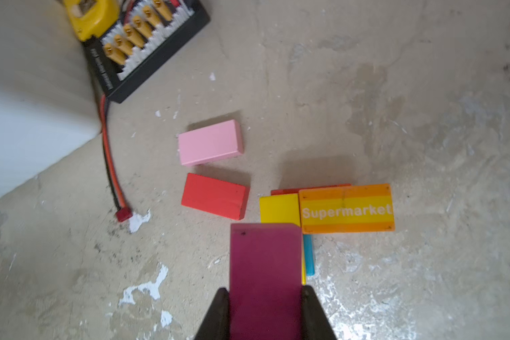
> When the yellow block located at 340,209 and the red block located at 217,197 are slid together sideways, which edge of the yellow block located at 340,209 makes contact, right or left?
left
> In the image, which direction should the red block located at 217,197 be nudged to increase its distance from the yellow block located at 340,209, left or right?
left
> Is the gripper's left side, from the camera's view, the side facing the magenta block located at 208,144?
yes
